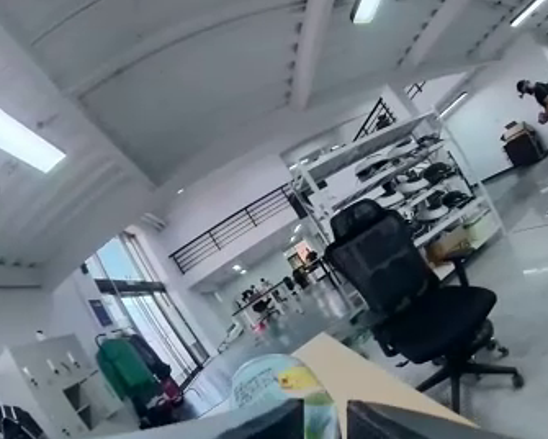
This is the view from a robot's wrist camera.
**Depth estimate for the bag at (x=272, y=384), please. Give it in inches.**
4.0 in

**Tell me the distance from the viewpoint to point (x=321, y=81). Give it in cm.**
283.6 cm

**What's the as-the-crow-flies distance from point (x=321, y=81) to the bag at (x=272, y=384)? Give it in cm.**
327.1 cm

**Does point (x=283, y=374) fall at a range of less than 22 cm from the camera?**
Yes

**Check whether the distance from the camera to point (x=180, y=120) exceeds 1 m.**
Yes

